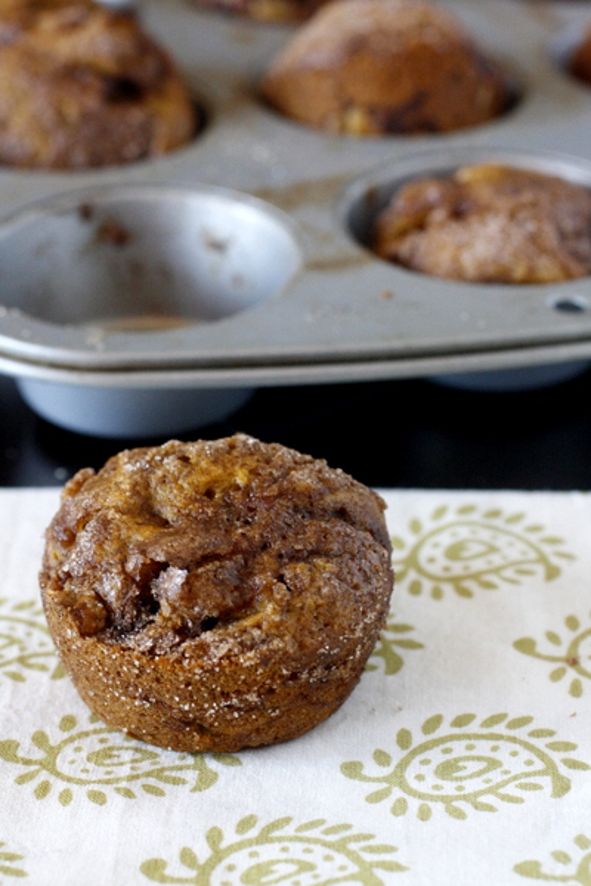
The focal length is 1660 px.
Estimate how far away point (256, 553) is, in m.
0.339
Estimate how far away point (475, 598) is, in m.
0.386
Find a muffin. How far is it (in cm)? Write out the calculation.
Position in the image: (214, 591)
Edge pixels: (43, 600), (392, 579)
Size in the image = sqrt((392 - 43)**2 + (600 - 579)**2) = 350 px
Actual size ~ 7.1 cm
Distance = focal length * actual size / size in the image = 1660 * 7.1 / 350 = 33.7 cm
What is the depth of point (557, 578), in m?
0.391
